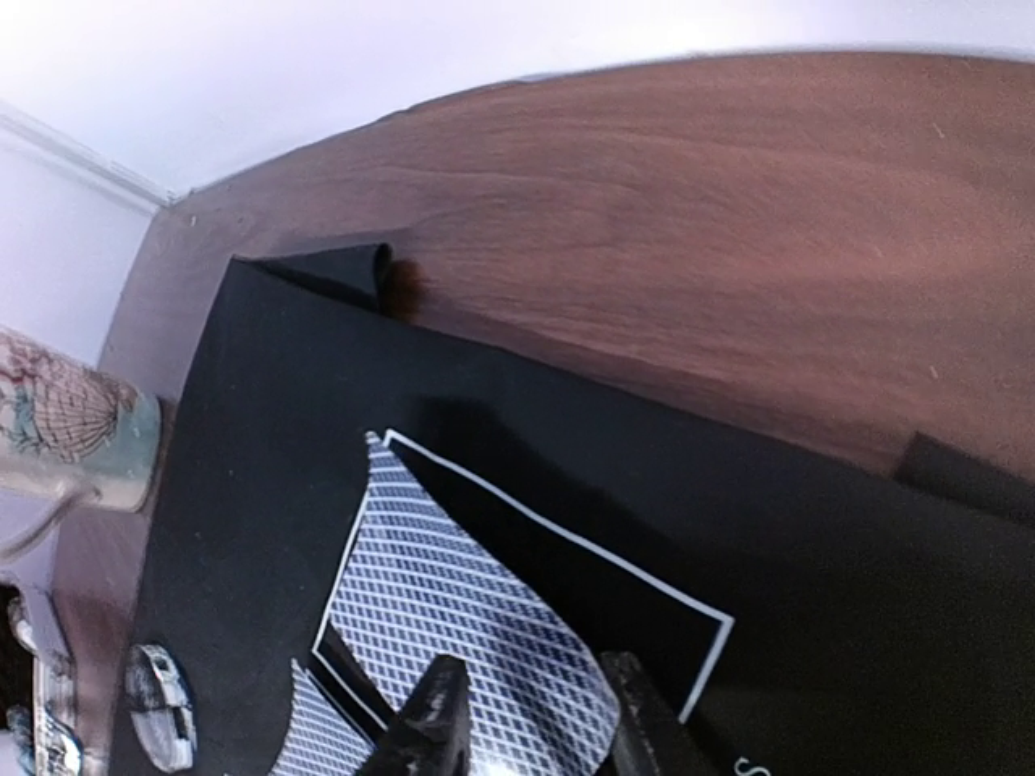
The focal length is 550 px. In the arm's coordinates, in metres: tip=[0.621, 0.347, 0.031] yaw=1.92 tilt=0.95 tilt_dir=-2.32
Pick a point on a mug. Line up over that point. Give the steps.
Mug: at (81, 432)
Going straight down, the gripper lands at: (533, 678)
Gap right in the image: about -0.254 m
Gap up in the image: about 0.082 m
Image right, in the arm's axes = (cos(yaw), sin(yaw)) = (cos(1.92), sin(1.92)) = (-0.342, 0.940)
Image up, in the arm's axes = (-sin(yaw), cos(yaw)) = (-0.940, -0.342)
Move = gap right * image right + gap up * image up = -0.254 * (-0.342, 0.940) + 0.082 * (-0.940, -0.342) = (0.010, -0.267) m
Goal = tip + move = (0.621, 0.347) + (0.010, -0.267) = (0.631, 0.080) m
Distance to move = sqrt(0.010^2 + (-0.267)^2) = 0.267 m
Lined up before moving (within 0.02 m)? 0.267 >= 0.02, so no
